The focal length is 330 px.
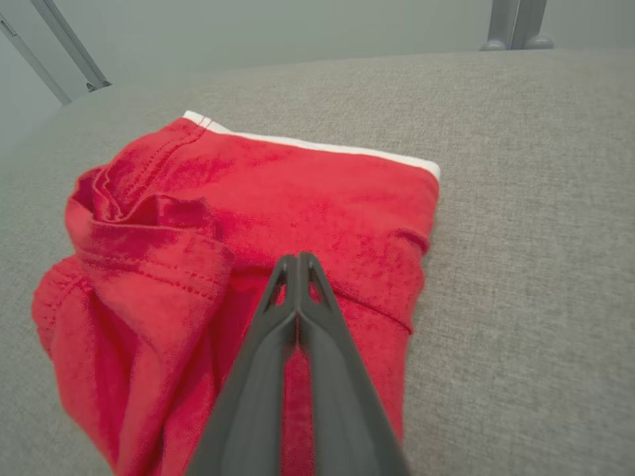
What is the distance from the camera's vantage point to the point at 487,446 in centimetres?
11.3

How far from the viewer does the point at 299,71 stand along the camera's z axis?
334 millimetres

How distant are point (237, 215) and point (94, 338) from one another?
2.85 inches

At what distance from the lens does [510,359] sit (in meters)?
0.127

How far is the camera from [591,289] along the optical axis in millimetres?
136

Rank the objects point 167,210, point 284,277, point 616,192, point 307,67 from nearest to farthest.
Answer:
point 284,277, point 167,210, point 616,192, point 307,67

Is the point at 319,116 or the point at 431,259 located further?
the point at 319,116

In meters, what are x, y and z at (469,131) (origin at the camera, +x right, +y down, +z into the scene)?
(0.093, -0.066, 0.208)

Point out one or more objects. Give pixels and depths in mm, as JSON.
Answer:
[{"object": "red cloth", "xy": [292, 192], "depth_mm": 152}]

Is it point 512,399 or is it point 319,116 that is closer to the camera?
point 512,399

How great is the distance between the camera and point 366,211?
0.467ft

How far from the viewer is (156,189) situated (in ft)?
0.502

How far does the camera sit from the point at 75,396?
0.104 meters

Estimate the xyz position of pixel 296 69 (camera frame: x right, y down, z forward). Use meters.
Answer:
(-0.022, -0.180, 0.344)

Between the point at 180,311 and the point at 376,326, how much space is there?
2.72 inches

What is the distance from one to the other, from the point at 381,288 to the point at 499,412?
58 millimetres

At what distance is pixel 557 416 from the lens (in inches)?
4.50

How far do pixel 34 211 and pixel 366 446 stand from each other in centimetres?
34.4
